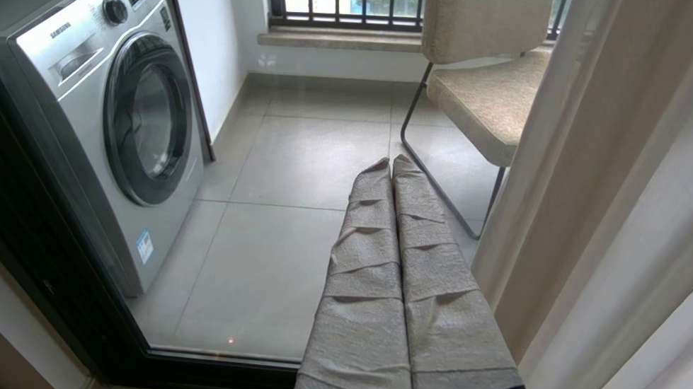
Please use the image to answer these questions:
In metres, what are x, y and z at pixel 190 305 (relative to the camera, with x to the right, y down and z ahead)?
(-0.443, 0.321, 1.310)

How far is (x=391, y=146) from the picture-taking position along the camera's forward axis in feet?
5.937

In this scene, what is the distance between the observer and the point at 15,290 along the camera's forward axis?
0.841 m

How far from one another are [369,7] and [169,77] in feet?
3.311

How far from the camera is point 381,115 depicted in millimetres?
1953

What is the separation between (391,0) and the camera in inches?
75.40

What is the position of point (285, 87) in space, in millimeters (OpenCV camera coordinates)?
(-273, -485, 2100)

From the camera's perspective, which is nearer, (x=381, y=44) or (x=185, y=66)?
(x=185, y=66)

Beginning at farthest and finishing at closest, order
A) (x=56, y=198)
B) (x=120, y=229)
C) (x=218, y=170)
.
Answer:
(x=218, y=170)
(x=120, y=229)
(x=56, y=198)

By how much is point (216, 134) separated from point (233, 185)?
24.9 cm

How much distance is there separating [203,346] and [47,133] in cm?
65.0

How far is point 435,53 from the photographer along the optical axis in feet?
5.045

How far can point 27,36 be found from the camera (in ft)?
2.719

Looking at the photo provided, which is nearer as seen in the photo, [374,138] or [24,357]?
[24,357]

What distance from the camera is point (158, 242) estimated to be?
4.334 ft

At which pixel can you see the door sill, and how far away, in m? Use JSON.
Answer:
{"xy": [210, 370], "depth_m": 1.094}

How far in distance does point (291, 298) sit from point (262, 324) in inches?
4.36

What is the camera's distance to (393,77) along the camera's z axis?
2032 mm
